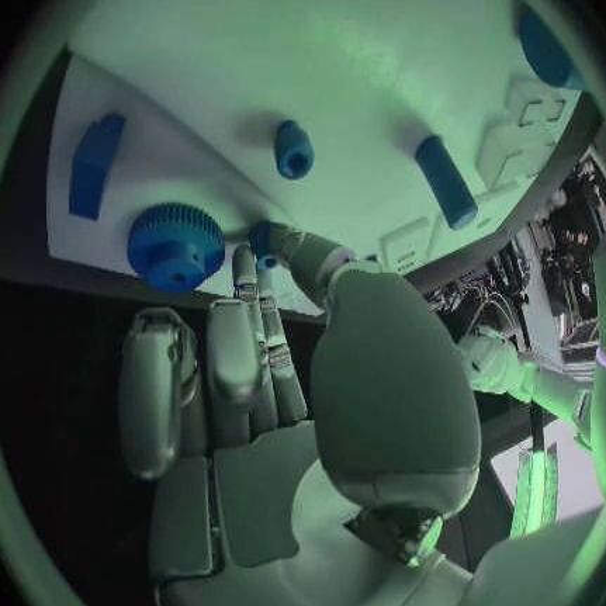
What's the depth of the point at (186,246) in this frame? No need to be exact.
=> 9 cm
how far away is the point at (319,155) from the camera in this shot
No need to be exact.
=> 7 cm
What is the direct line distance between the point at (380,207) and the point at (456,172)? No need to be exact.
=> 6 cm
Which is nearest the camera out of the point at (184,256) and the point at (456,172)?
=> the point at (456,172)
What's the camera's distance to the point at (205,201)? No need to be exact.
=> 9 cm
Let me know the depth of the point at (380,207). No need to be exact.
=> 13 cm
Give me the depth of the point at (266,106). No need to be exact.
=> 5 cm
